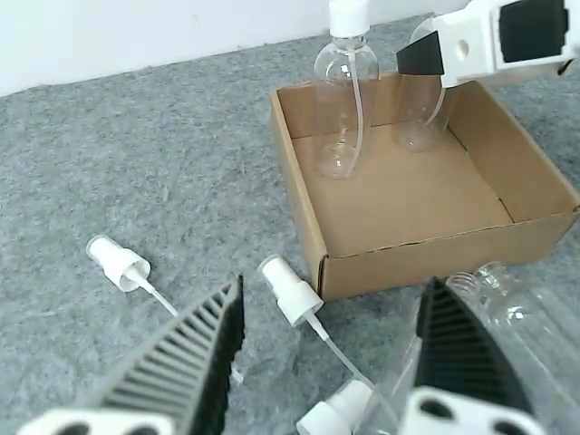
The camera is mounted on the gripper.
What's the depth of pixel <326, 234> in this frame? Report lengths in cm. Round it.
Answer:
31 cm.
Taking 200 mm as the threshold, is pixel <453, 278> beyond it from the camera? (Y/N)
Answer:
Y.
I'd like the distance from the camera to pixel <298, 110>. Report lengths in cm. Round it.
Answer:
34 cm.
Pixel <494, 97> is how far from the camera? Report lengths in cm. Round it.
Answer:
29 cm.
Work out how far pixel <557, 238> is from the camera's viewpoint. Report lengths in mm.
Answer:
263 mm.
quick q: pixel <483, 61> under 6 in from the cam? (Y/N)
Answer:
N.
